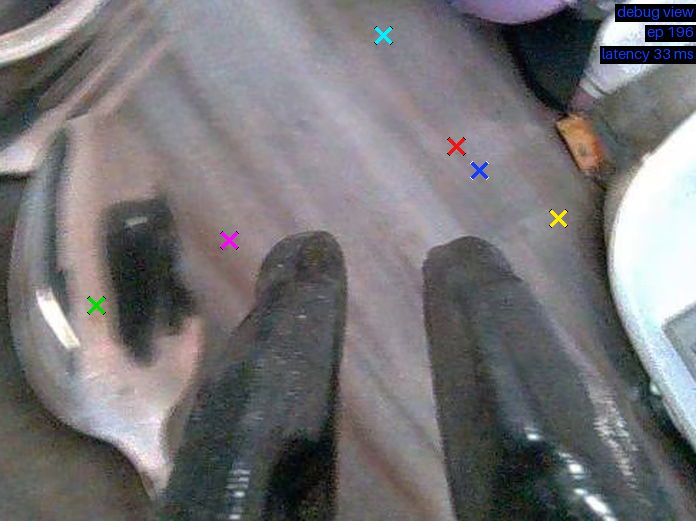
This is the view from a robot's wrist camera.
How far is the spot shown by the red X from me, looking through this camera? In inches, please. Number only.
12.2
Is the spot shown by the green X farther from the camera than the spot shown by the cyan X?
nope
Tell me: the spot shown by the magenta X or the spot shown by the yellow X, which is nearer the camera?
spot shown by the magenta X
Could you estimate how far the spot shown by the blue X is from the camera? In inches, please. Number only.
12.5
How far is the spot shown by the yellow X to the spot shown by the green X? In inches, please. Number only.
12.8
